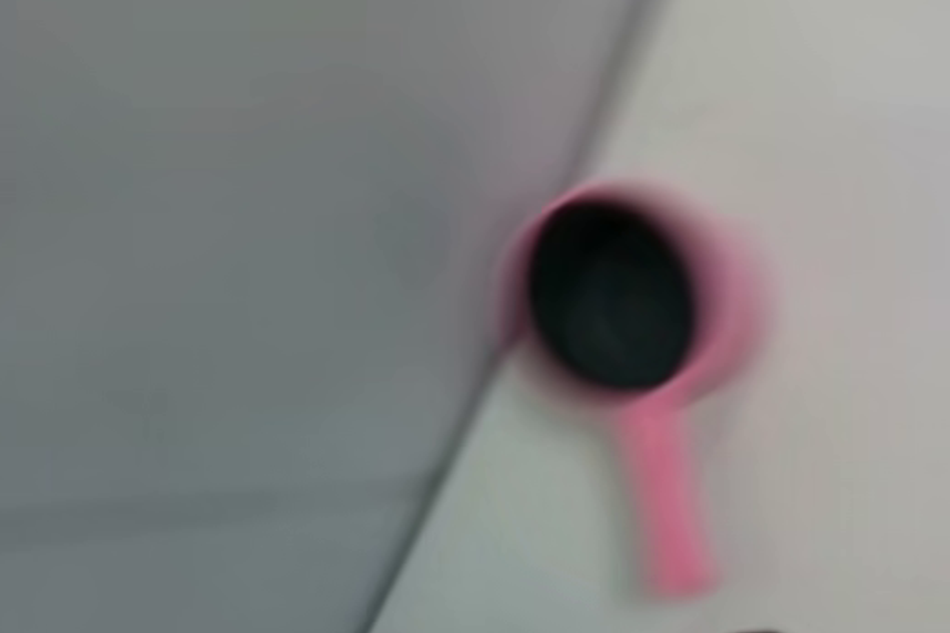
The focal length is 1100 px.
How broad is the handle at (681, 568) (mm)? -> 24 millimeters
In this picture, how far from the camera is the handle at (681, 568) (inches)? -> 17.8 inches
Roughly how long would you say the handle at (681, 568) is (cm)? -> 8.0 centimeters
